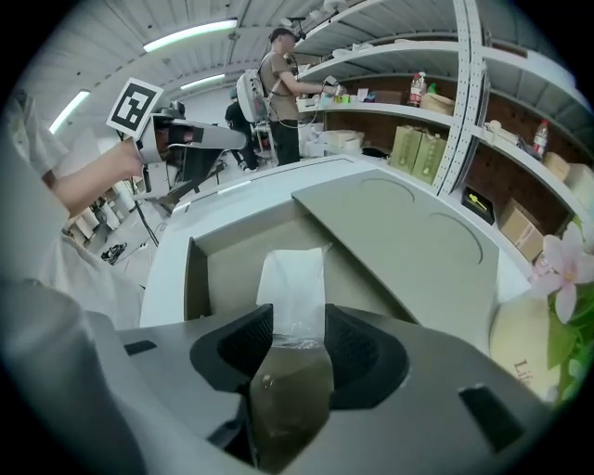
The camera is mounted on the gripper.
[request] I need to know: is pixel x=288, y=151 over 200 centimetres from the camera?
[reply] no
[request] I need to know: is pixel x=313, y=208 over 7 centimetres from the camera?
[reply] yes
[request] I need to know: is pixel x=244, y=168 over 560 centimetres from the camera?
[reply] no
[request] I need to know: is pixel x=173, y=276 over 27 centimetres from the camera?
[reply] no
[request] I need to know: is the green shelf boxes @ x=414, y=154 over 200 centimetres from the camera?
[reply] no
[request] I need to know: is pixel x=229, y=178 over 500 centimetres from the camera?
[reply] no
